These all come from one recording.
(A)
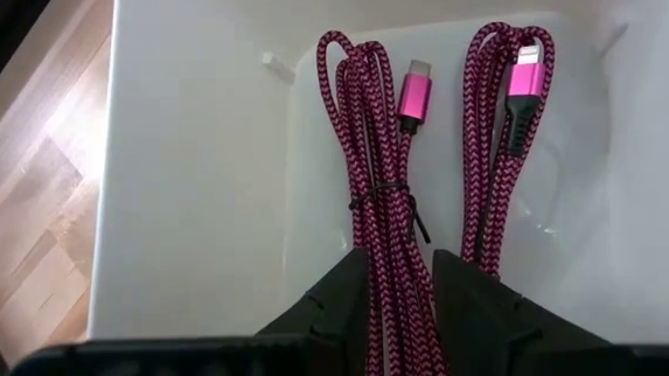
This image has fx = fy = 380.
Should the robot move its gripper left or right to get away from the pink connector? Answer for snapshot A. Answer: left
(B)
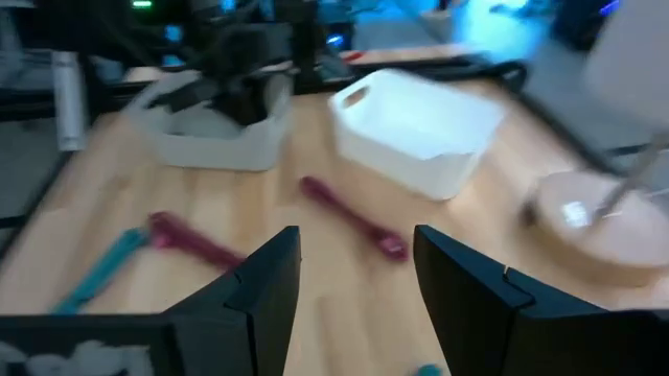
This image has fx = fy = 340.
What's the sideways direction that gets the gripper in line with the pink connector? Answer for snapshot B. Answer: left
